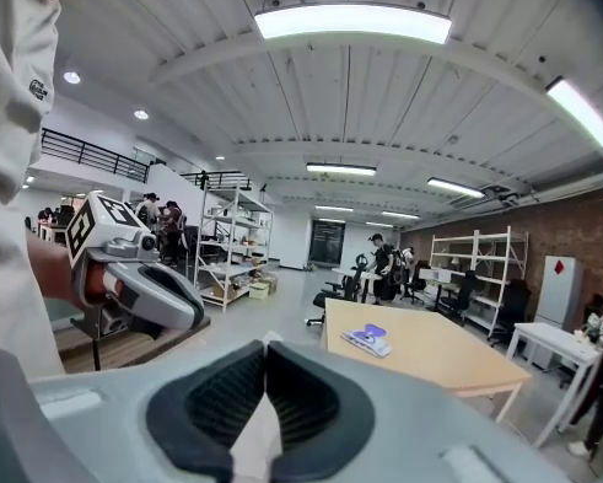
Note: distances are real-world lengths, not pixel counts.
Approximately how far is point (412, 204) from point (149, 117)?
31.924ft

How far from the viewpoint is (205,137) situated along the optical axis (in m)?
2.72

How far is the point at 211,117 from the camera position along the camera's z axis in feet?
7.73

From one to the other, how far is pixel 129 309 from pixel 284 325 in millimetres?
2812

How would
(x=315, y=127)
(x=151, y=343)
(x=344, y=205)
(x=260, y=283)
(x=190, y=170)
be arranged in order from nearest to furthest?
(x=151, y=343) < (x=315, y=127) < (x=260, y=283) < (x=344, y=205) < (x=190, y=170)

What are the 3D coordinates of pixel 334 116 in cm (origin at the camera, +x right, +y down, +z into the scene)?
(51.1, -173.8, 235.7)

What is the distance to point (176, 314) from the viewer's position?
13.3 cm

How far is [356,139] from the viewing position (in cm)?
288.4

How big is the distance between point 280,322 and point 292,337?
443mm

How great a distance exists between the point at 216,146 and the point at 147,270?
369.2 centimetres

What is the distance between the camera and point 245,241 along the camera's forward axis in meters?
3.39

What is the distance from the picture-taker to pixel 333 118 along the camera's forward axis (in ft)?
7.92

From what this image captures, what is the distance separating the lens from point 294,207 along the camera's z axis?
6.33m

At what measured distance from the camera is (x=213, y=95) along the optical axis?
187.6 cm

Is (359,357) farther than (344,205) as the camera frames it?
No

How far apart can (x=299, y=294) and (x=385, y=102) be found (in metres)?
4.08

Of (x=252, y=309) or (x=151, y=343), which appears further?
(x=252, y=309)

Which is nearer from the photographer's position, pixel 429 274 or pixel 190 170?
pixel 429 274

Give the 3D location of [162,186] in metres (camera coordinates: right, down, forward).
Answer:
(-5.989, -2.546, 6.597)

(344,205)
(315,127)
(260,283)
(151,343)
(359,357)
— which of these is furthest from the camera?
(344,205)

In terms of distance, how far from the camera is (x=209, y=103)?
203.1 cm

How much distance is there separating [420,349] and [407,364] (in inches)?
7.91

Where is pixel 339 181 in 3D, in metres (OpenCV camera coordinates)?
(1.071, -1.651, 5.059)
